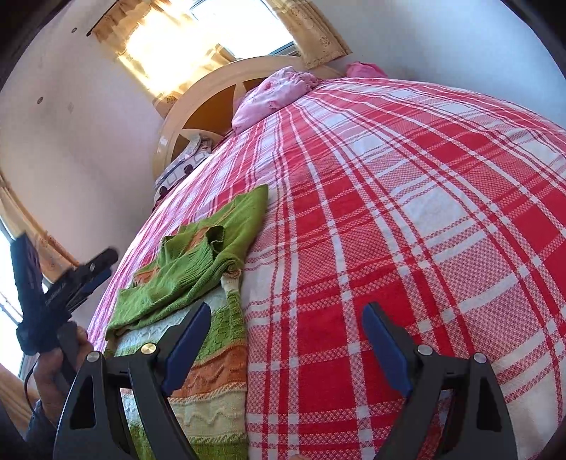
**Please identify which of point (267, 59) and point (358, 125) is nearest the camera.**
Point (358, 125).

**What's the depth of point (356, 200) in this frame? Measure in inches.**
8 inches.

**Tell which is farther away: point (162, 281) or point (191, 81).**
Point (191, 81).

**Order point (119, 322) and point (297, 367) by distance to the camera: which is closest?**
Point (297, 367).

